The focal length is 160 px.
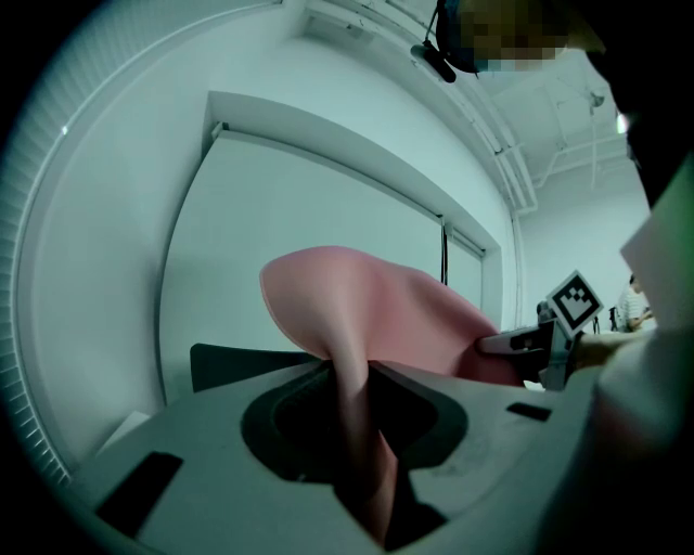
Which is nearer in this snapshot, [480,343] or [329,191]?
[480,343]

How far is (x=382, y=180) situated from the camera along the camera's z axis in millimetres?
746

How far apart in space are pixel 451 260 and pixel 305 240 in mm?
1033

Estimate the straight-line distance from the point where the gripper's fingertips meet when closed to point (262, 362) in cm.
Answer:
30.5

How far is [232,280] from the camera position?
44.8cm

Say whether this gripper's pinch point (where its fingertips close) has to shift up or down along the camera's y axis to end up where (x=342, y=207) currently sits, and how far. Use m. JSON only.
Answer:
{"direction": "up", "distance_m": 0.342}

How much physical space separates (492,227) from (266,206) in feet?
5.649

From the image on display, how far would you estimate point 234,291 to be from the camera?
0.449 m

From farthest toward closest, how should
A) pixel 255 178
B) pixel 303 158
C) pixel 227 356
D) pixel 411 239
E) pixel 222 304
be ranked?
pixel 411 239, pixel 303 158, pixel 255 178, pixel 222 304, pixel 227 356

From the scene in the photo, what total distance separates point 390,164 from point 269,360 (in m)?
0.860

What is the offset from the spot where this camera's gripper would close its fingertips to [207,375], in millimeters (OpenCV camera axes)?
(-304, 155, 145)

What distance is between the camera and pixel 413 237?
31.97 inches

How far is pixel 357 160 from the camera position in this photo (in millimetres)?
647

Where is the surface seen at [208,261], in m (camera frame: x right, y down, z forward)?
(-0.425, -0.051, 0.417)

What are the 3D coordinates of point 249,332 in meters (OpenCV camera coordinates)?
(-0.303, 0.171, 0.459)

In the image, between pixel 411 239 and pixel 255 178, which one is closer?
pixel 255 178

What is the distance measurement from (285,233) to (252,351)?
386 mm

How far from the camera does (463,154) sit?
3.438 feet

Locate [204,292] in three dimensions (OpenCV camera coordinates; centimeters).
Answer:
(-43.3, 4.3, 40.6)

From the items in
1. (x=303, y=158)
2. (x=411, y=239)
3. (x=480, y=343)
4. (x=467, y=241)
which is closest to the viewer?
(x=480, y=343)

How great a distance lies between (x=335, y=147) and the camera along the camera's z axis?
585 millimetres

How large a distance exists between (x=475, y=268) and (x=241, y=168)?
177.8 cm

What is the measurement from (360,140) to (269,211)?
1.513 ft

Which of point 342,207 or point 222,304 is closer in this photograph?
point 222,304

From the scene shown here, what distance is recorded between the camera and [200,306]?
0.397 m

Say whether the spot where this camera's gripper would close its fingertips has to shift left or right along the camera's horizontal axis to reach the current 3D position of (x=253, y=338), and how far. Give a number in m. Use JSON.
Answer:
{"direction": "left", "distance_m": 0.303}

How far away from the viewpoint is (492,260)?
1.253 metres
